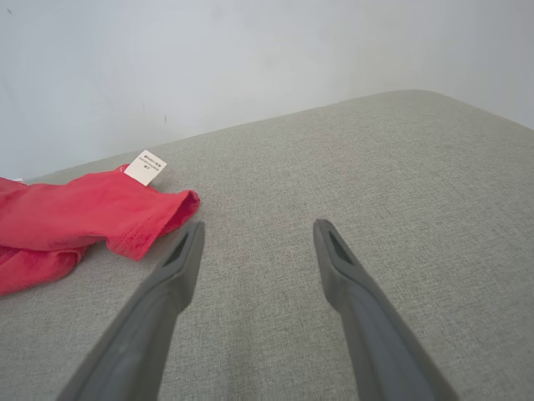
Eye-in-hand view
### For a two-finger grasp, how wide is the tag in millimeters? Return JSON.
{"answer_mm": 30}

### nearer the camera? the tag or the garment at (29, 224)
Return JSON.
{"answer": "garment"}

